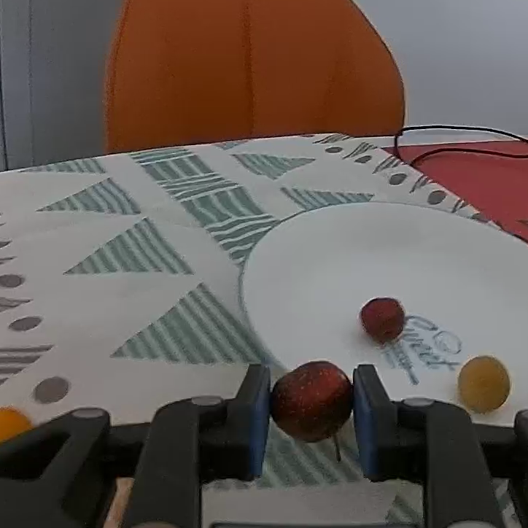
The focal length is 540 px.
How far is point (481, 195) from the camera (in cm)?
51.9
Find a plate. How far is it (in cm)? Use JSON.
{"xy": [475, 290], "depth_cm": 33.4}
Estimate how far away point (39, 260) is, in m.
0.311
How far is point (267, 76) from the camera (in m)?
0.790
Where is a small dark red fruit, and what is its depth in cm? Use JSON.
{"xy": [313, 395], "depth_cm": 13.0}
